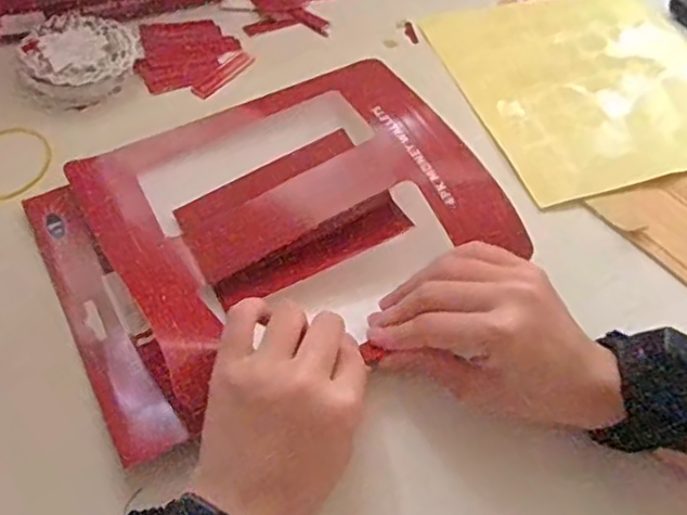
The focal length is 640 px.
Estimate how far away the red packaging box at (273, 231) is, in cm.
38.5
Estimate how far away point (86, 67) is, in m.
0.46
